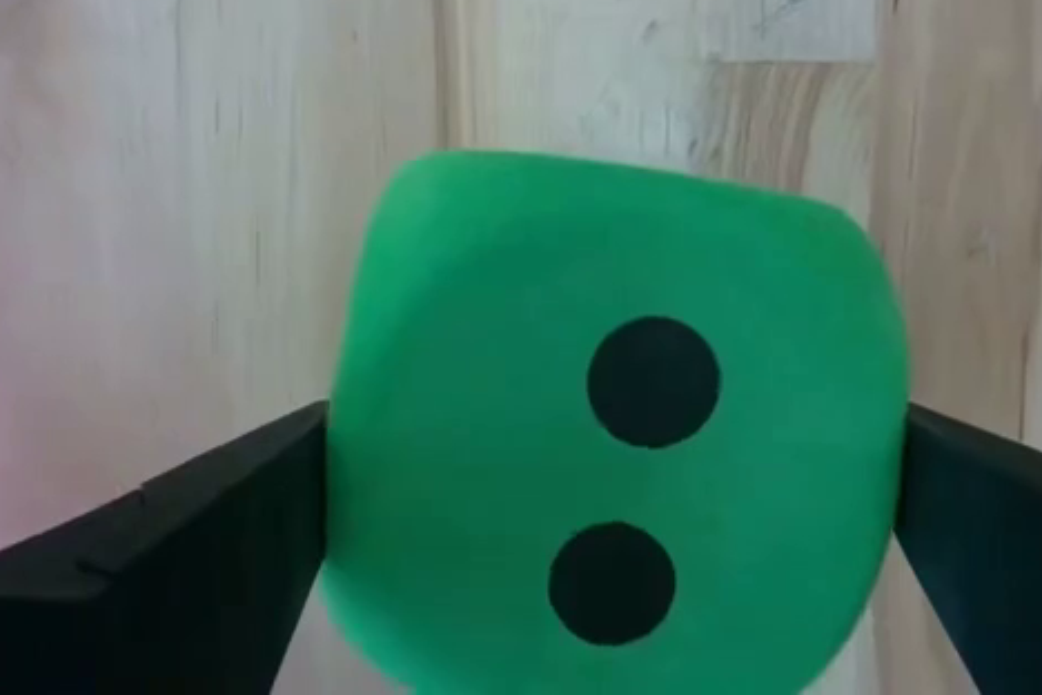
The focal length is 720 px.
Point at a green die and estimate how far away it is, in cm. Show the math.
Pixel: (617, 413)
Edges: (329, 412), (900, 459)
Apparent span = √((900 - 329)² + (459 - 412)²) = 573 px
True span ≈ 7.4 cm
Depth = focal length · true span / apparent span = 720 · 7.4 / 573 = 9.3 cm
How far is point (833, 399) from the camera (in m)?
0.090
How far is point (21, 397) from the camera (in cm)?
16.2
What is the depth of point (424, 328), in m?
0.089
